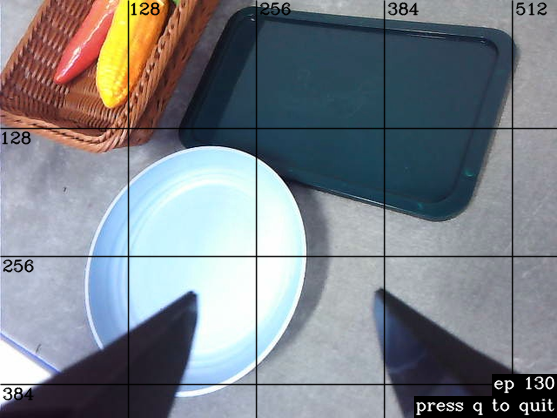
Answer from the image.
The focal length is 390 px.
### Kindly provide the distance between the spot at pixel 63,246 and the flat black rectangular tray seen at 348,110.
0.307 m.

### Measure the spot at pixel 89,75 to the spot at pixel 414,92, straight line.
0.350 m.

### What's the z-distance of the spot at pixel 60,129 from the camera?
0.357 m.

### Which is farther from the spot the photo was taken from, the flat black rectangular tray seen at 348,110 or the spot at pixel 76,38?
The spot at pixel 76,38.

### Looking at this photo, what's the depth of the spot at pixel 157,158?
0.391 m.

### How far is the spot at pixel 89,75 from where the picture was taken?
0.440 m.

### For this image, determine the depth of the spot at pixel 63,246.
0.394 m.

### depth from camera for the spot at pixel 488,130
0.289 m.

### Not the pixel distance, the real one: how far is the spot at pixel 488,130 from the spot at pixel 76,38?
0.417 m.

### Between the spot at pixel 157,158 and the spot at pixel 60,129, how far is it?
0.086 m.

